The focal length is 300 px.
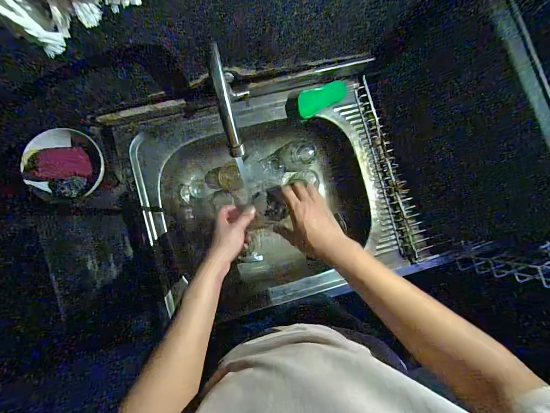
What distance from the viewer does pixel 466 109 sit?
539 millimetres

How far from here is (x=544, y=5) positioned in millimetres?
393

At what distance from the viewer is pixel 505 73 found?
45.4cm

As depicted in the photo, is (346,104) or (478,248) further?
(346,104)

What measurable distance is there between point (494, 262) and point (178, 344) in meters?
0.589

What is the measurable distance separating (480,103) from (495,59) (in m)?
0.071

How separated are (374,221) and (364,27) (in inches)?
16.67

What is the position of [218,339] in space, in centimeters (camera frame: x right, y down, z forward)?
(-12.2, 28.8, 64.3)

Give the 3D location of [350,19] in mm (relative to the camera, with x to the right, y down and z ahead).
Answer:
(163, -403, 644)

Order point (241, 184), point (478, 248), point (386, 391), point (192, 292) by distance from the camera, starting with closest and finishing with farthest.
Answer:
point (386, 391)
point (192, 292)
point (478, 248)
point (241, 184)

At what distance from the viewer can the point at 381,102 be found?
679mm

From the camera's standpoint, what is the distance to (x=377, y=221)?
2.292 ft

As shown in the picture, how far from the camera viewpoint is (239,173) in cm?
77.7

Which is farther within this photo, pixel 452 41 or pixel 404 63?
pixel 404 63

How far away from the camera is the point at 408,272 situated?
0.698m

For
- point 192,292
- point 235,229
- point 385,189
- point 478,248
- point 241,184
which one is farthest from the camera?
point 241,184

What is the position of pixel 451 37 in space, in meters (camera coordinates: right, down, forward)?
(0.312, -0.298, 0.526)

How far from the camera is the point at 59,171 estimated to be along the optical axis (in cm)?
60.2

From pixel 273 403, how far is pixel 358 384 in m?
0.084

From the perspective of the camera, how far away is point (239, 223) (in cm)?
52.6

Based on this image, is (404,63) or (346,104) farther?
(346,104)

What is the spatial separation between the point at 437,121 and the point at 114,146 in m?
0.668

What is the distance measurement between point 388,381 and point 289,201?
11.89 inches
